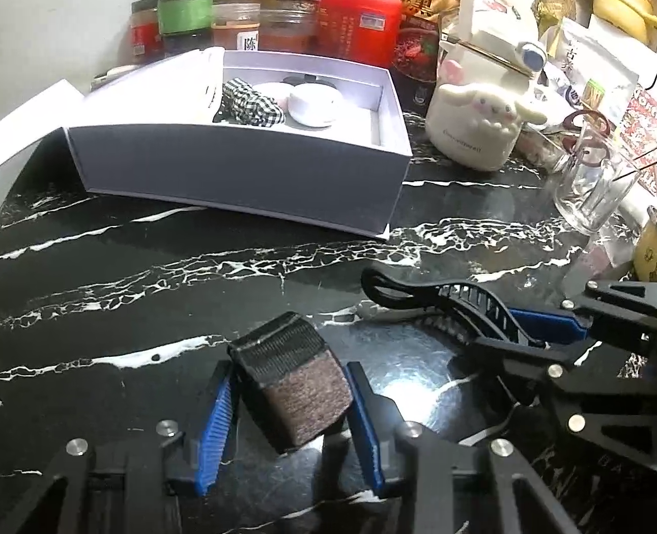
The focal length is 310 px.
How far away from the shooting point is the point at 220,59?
0.782 ft

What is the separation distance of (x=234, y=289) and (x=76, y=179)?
0.19 metres

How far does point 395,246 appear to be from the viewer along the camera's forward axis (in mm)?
191

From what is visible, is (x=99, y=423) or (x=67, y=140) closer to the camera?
(x=99, y=423)

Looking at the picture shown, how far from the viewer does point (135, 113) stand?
0.704ft

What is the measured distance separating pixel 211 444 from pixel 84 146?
20.5 cm

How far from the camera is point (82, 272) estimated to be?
139 mm

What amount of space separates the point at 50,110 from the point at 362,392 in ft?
1.67

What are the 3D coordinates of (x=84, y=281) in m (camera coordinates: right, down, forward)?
(-0.135, 0.006, 0.136)

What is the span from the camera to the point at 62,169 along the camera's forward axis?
0.20 metres

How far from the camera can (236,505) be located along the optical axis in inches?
3.47

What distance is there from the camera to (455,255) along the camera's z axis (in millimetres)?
197

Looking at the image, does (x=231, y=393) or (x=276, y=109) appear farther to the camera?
(x=276, y=109)

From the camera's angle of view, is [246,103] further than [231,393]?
Yes

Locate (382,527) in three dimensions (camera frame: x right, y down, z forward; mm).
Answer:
(25, 101, 90)

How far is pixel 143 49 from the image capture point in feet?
1.02

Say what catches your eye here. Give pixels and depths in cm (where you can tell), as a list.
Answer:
- white round case [316,107]: 25.1 cm
- checked scrunchie [252,104]: 22.8 cm
- clear glass [596,188]
- black marble table [148,305]: 13.6 cm
- open white box [250,183]: 17.2 cm
- clip [428,295]: 14.9 cm

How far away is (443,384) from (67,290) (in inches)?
8.13
